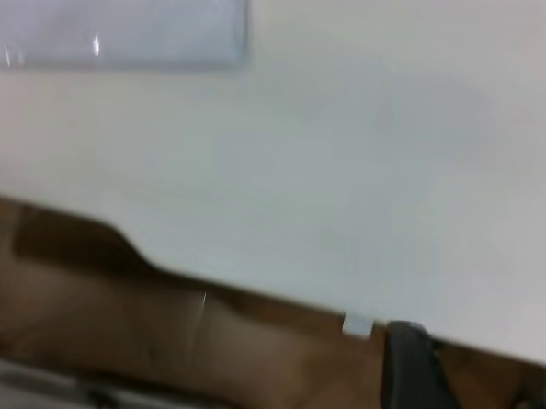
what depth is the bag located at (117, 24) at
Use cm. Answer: 44.1 cm
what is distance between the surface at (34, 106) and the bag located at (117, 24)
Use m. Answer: 0.096 m
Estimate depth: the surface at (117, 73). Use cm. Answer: 44.3 cm
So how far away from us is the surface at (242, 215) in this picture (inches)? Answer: 17.2 in
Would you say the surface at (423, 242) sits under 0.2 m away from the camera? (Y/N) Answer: N
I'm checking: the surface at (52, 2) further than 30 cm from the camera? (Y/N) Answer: Y
